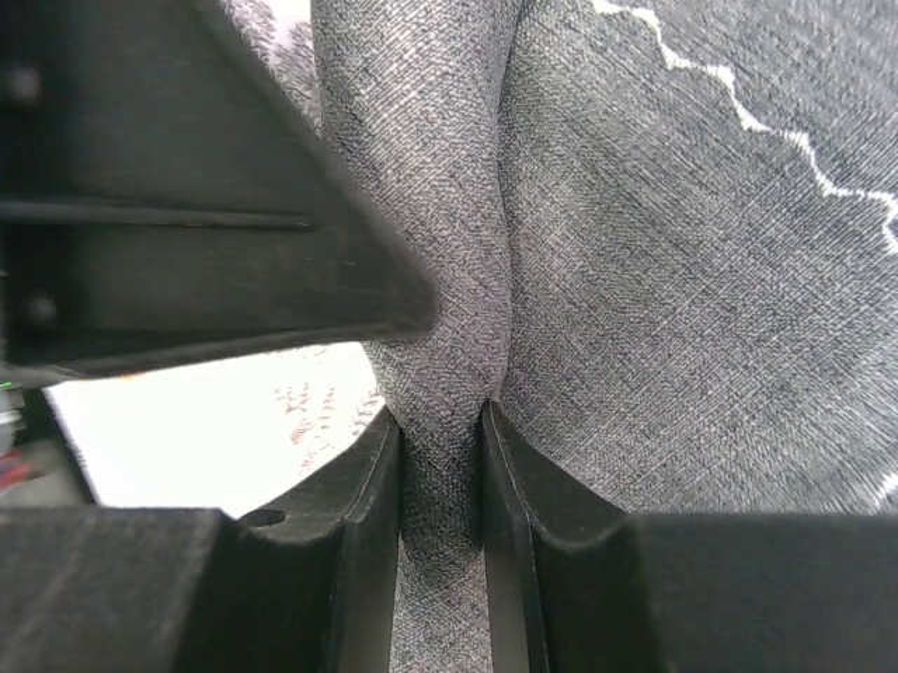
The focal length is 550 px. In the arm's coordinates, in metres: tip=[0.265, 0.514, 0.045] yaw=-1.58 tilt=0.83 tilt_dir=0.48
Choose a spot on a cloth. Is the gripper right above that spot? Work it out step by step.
Cloth: pixel (643, 195)
Going straight down, the gripper lands at: (480, 393)
Offset right in the image ≈ 0.045 m
Offset up in the image ≈ 0.057 m
Image right, in the arm's axes = (cos(yaw), sin(yaw)) = (cos(-1.58), sin(-1.58)) = (-0.009, -1.000)
Image up, in the arm's axes = (-sin(yaw), cos(yaw)) = (1.000, -0.009)
Move = offset right × image right + offset up × image up = 0.045 × (-0.009, -1.000) + 0.057 × (1.000, -0.009) = (0.057, -0.046) m
Goal = tip + move = (0.265, 0.514) + (0.057, -0.046) = (0.322, 0.468) m
Distance to move = √(0.057² + (-0.046)²) = 0.073 m
Lined up (within 0.02 m)? 0.073 ≥ 0.02, so no
